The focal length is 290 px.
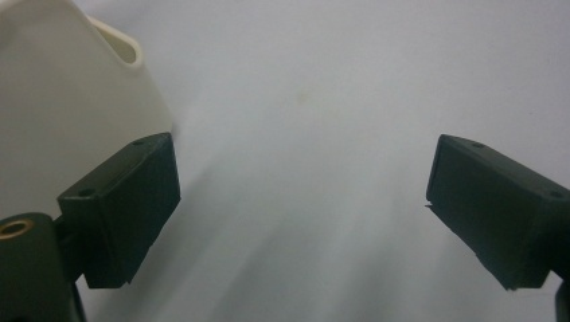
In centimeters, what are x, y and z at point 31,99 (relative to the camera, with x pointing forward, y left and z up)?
(9.1, 8.0, 1.9)

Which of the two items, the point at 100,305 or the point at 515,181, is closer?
the point at 515,181

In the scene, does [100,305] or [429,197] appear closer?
[429,197]

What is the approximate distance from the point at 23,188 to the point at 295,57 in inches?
6.17

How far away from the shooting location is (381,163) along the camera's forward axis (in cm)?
14.3

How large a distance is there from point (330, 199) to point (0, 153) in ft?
0.396

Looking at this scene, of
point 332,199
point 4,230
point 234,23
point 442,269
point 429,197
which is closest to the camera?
point 4,230

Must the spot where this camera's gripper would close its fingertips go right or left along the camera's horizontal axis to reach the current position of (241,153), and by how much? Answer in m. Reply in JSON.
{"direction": "left", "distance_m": 0.028}

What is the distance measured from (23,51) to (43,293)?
7.3 centimetres

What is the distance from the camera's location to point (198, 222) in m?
0.136

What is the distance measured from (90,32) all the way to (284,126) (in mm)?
95

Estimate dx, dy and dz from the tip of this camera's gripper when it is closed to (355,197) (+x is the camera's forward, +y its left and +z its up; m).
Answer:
(0.027, -0.028, -0.022)

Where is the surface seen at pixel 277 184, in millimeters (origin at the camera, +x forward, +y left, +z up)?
(143, 4, -11)

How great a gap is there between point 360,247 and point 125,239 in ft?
0.294

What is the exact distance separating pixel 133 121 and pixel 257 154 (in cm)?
6.0

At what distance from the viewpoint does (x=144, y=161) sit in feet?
0.259

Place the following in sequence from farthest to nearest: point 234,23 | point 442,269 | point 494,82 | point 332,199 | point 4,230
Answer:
point 234,23 → point 494,82 → point 332,199 → point 442,269 → point 4,230

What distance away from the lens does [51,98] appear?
9.6cm

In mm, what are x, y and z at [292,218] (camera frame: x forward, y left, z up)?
(133, -3, -26)

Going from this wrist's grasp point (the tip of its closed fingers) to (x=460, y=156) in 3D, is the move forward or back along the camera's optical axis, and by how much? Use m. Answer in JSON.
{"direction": "back", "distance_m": 0.027}

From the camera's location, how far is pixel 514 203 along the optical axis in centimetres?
6.6

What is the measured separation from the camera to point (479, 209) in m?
0.075

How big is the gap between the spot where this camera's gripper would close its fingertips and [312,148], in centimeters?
4.6

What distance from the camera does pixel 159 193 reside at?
0.281ft

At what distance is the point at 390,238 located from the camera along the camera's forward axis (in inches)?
4.85

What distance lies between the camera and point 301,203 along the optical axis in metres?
0.136

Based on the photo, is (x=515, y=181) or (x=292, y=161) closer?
(x=515, y=181)
